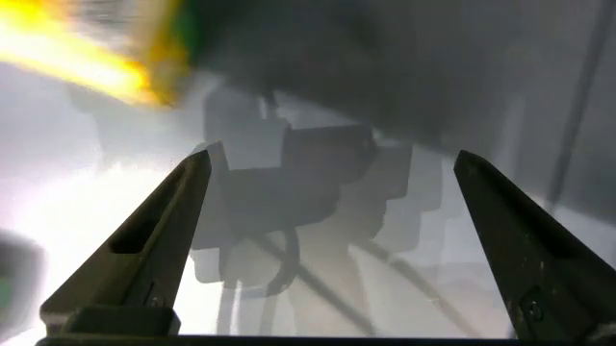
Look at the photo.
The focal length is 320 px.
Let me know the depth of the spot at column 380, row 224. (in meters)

0.168

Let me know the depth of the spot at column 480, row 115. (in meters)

0.179

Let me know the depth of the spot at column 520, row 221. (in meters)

0.087

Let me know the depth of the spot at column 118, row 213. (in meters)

0.138

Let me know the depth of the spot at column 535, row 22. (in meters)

0.182

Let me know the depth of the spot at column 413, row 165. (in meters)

0.171

